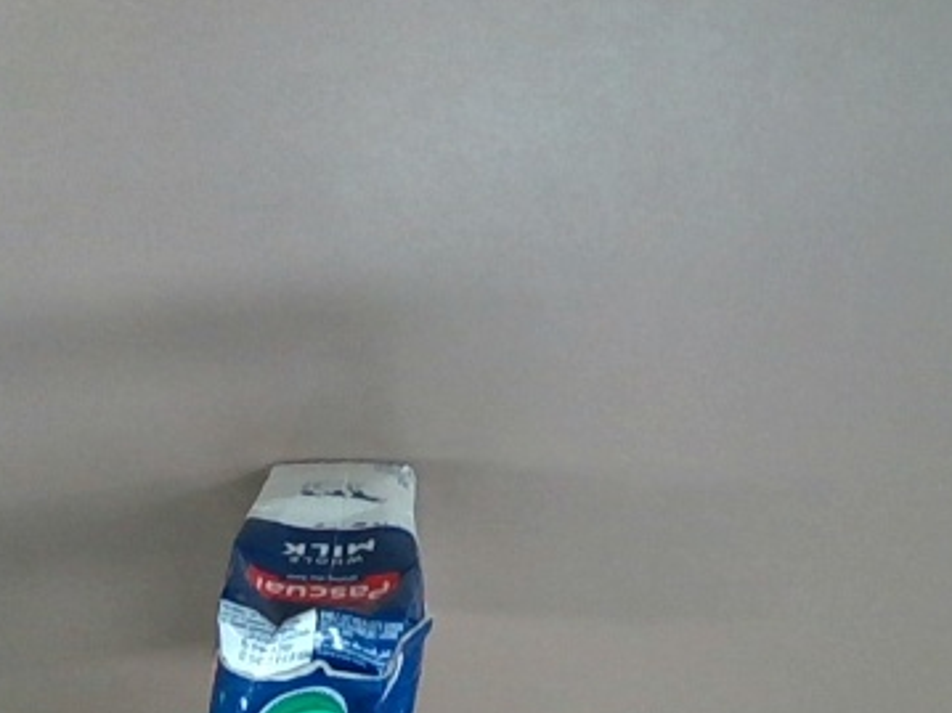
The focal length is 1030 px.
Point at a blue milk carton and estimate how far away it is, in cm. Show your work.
Pixel: (324, 621)
Edge pixels: (218, 608), (426, 634)
Span in the image = sqrt((426 - 218)^2 + (634 - 608)^2) = 210 px
Real span ≈ 7.7 cm
Distance = focal length * real span / span in the image = 1030 * 7.7 / 210 = 37.8 cm
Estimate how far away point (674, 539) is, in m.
0.541
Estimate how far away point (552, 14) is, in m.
0.493
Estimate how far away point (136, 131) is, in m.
0.497
